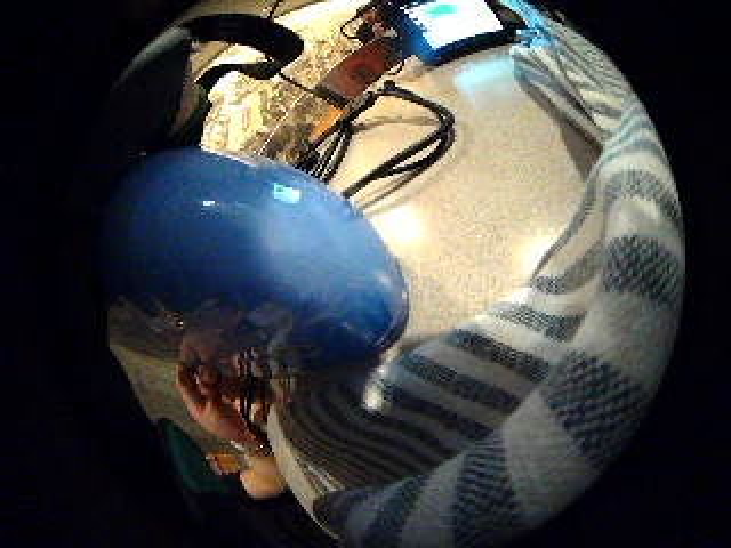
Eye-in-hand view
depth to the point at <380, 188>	14 centimetres
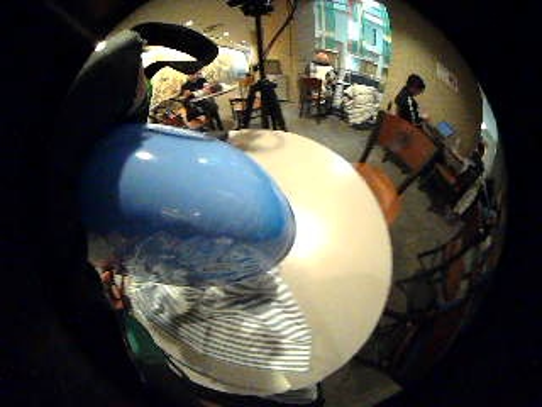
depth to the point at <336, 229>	22 centimetres
